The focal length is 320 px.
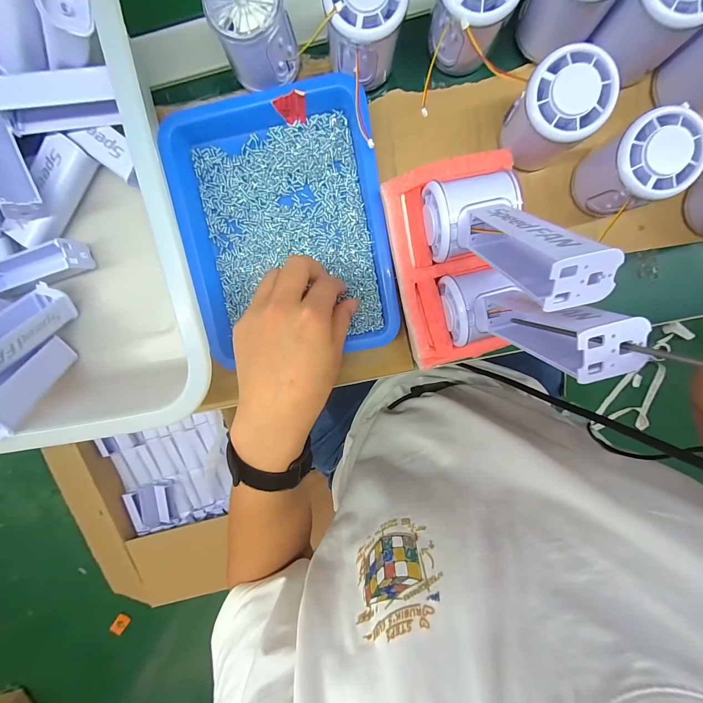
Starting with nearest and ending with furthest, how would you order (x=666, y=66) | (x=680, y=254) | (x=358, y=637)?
(x=358, y=637) → (x=666, y=66) → (x=680, y=254)

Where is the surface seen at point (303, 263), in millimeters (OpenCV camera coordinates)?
(-36, -66, 239)

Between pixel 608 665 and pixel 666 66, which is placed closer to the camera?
pixel 608 665

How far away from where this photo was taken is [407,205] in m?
0.244

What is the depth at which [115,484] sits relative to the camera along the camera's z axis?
2.488 feet

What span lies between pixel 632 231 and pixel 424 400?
0.249m

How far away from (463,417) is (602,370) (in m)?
0.192

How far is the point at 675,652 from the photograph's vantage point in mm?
145

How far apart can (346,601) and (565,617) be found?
0.139 metres

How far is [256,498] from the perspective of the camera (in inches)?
10.66

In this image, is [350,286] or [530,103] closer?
[530,103]

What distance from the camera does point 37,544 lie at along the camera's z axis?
1.428 metres

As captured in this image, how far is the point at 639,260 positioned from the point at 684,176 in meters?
0.083

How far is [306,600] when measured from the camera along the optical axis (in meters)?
0.235

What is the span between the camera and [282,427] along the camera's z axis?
0.224 metres

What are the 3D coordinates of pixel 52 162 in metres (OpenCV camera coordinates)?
(-0.248, -0.157, 0.264)

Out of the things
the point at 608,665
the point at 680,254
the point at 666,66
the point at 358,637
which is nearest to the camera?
the point at 608,665

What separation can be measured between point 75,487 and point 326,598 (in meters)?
0.813

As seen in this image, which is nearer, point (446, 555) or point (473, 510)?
point (446, 555)

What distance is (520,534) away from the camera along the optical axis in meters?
0.217

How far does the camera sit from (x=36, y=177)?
0.260 meters

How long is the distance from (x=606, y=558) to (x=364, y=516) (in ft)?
0.569

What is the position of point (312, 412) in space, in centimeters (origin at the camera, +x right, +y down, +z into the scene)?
(-2.9, 4.5, 23.5)
